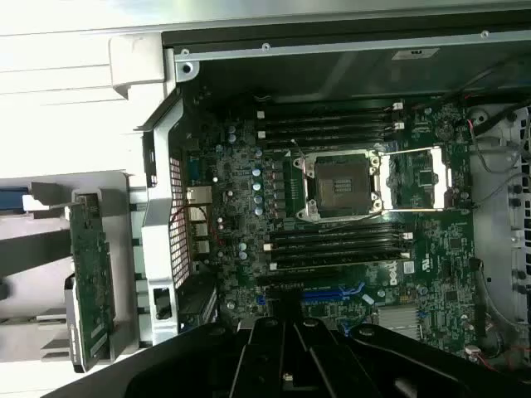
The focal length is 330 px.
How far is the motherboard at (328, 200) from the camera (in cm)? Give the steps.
Real size ≈ 23.8 cm
Endpoints: (325, 103), (332, 322)
Size in the image = sqrt((332 - 325)^2 + (322 - 103)^2) = 219 px
Depth = focal length * real size / size in the image = 330 * 23.8 / 219 = 35.9 cm
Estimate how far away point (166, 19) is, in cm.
36.1
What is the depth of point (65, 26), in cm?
36.1
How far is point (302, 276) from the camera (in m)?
0.350
